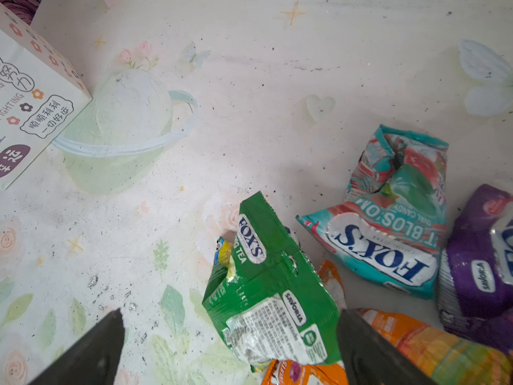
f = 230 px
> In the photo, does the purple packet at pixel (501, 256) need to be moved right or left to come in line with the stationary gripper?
Left
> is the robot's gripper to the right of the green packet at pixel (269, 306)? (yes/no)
No
